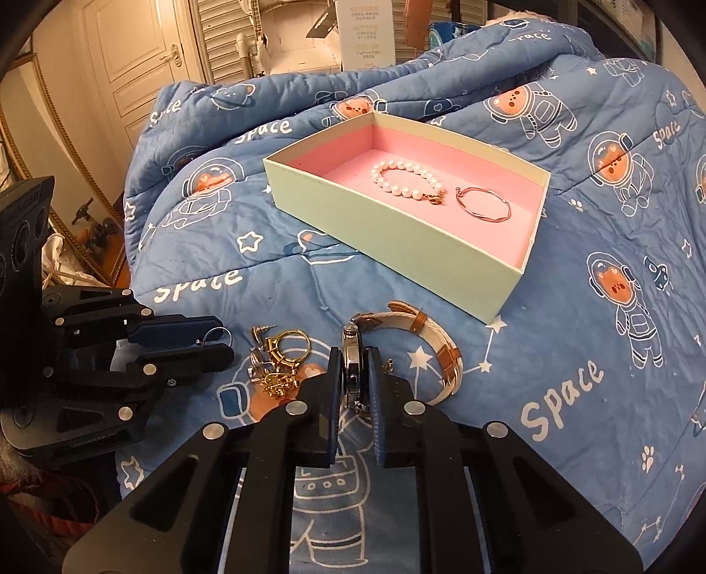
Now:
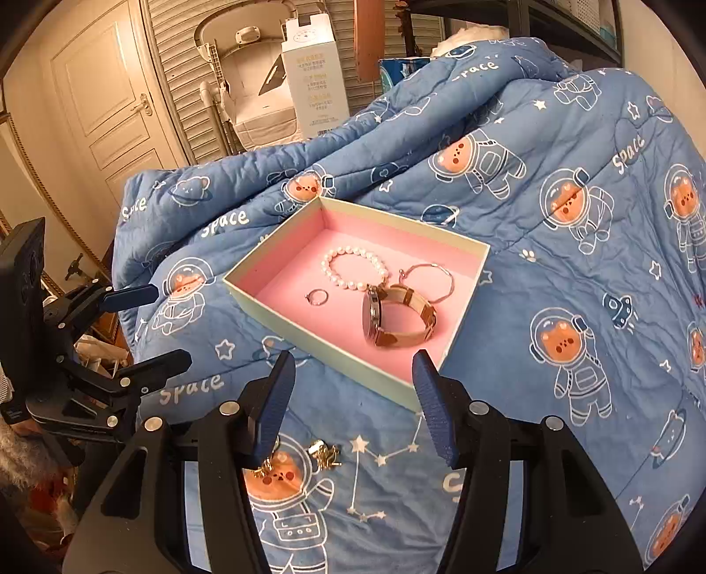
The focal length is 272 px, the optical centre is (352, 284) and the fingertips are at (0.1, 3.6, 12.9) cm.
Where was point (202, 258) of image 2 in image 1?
[234, 159]
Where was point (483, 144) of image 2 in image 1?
[538, 94]
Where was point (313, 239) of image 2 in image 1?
[360, 154]
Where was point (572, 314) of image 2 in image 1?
[621, 263]
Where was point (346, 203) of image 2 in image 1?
[402, 119]
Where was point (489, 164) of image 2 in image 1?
[543, 112]
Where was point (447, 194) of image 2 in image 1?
[499, 136]
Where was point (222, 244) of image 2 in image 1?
[259, 148]
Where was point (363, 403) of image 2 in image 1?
[425, 309]
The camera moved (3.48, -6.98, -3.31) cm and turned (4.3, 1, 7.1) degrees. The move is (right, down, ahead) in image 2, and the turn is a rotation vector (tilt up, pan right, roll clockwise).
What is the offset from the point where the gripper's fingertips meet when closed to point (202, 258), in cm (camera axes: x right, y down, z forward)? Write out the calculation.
Match in image 1: (234, 159)
Lens distortion: too large to triangulate
Depth ≈ 30.2 cm
Right of the camera ≈ -18.8 cm
Down from the camera ≈ -3.3 cm
Offset = (right, down, depth) − fingertips = (-18.8, -3.3, 30.2) − (0.1, 3.6, 12.9) = (-18.9, -6.9, 17.3) cm
Would closing now pinch that exact spot? no
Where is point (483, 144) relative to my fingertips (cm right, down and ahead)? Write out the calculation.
Match in image 1: (538, 94)
Lens distortion: too large to triangulate
Depth ≈ 24.9 cm
Right of the camera ≈ 14.7 cm
Down from the camera ≈ -15.7 cm
Offset = (right, down, depth) − fingertips = (14.7, -15.7, 24.9) − (0.1, 3.6, 12.9) = (14.6, -19.3, 12.0) cm
Would closing now pinch that exact spot? no
